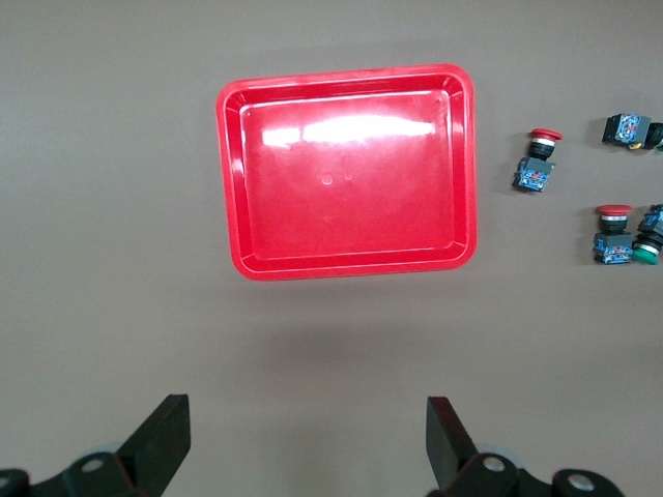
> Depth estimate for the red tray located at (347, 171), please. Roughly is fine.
552 millimeters.
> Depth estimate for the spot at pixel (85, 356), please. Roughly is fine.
603 millimeters.
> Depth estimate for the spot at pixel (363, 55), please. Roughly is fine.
527 millimeters.
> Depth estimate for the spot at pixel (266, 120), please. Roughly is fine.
544 millimeters.
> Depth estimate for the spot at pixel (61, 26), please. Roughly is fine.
528 millimeters.
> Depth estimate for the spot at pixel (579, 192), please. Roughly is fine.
552 millimeters.
